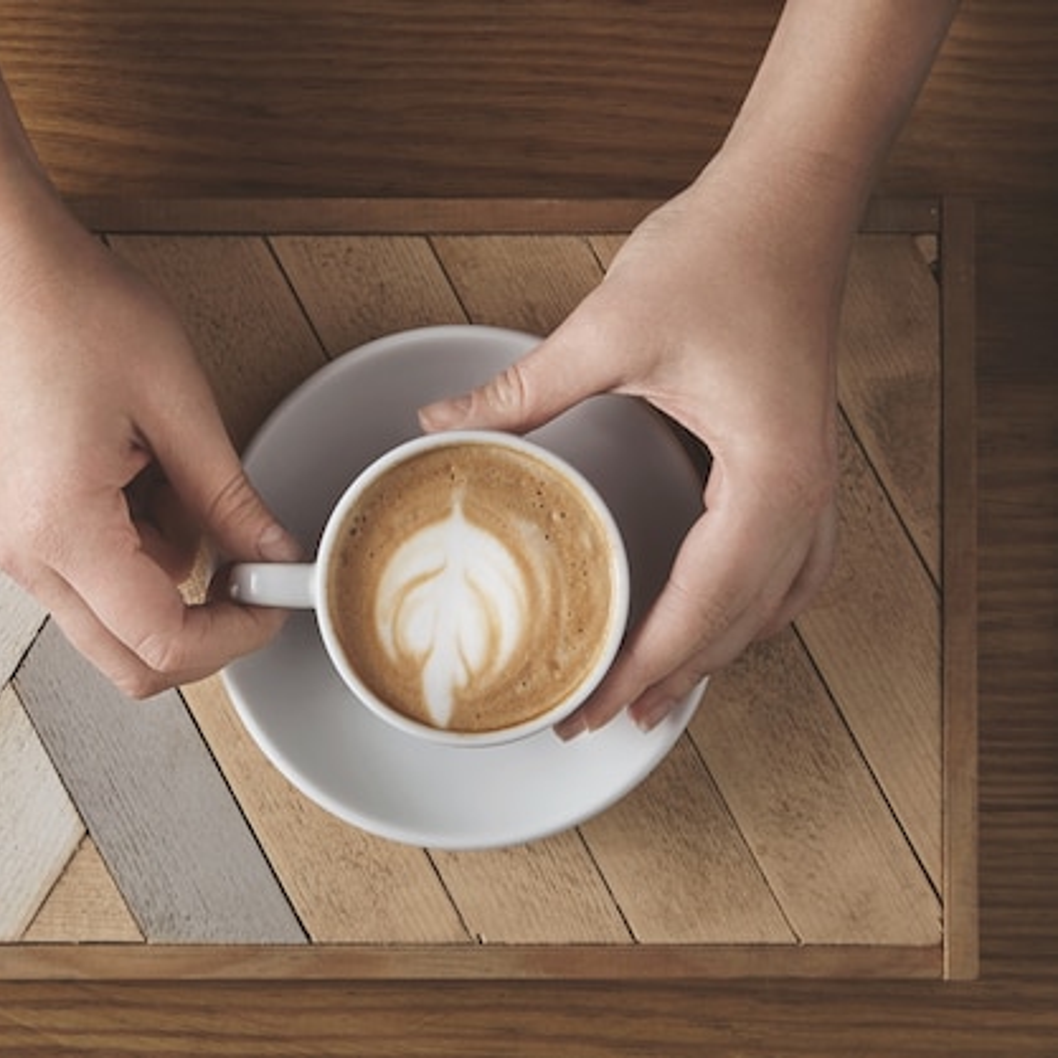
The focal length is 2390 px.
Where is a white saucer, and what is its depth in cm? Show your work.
Pixel: (305, 673)
Endpoints: (442, 846), (457, 328)
Apparent size = sqrt((457 - 442)^2 + (846 - 328)^2) = 518 px
True size ≈ 15.5 cm
Distance from the camera = focal length * true size / apparent size = 2390 * 15.5 / 518 = 71.5 cm
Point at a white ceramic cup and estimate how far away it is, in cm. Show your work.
Pixel: (315, 589)
Endpoints: (229, 579), (625, 594)
Apparent size = sqrt((625 - 229)^2 + (594 - 579)^2) = 396 px
True size ≈ 11.1 cm
Distance from the camera = focal length * true size / apparent size = 2390 * 11.1 / 396 = 67.0 cm
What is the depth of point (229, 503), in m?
0.671
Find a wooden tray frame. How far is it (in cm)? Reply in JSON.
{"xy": [206, 960], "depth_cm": 74.8}
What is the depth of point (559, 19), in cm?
77.0
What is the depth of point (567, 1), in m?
0.770
